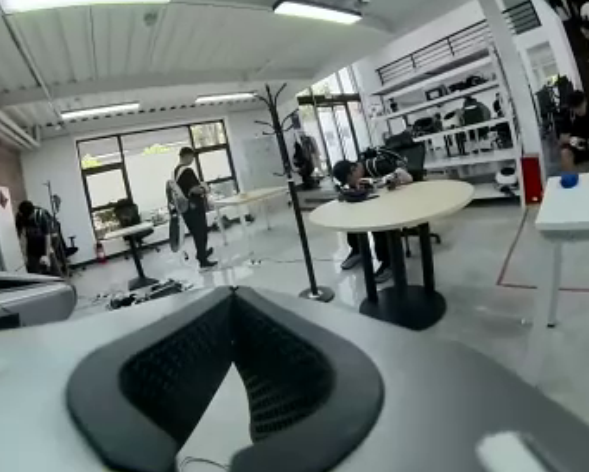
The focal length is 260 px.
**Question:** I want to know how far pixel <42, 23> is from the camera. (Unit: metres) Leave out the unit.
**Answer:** 1.05

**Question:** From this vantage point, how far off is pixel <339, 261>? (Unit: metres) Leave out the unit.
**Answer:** 2.65

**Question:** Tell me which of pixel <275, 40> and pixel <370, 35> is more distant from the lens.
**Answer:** pixel <370, 35>

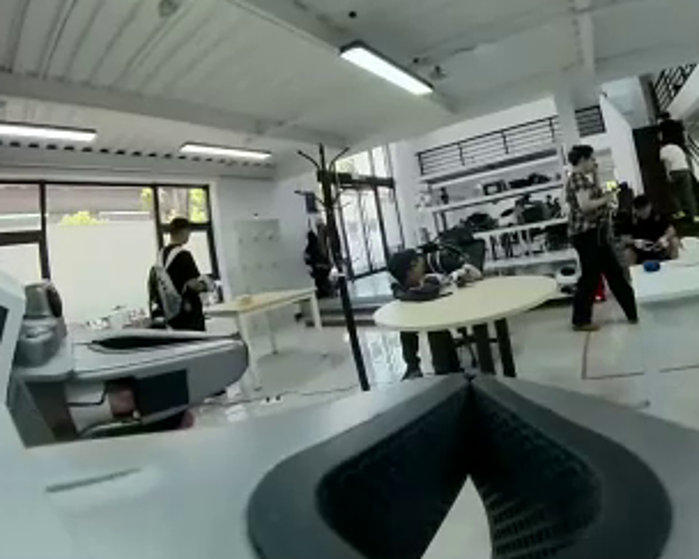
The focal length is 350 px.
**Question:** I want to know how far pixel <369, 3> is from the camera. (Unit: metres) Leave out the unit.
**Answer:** 1.99

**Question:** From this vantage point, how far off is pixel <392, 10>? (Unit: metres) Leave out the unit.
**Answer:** 2.07

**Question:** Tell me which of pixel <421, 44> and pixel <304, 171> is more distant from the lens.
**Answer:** pixel <304, 171>

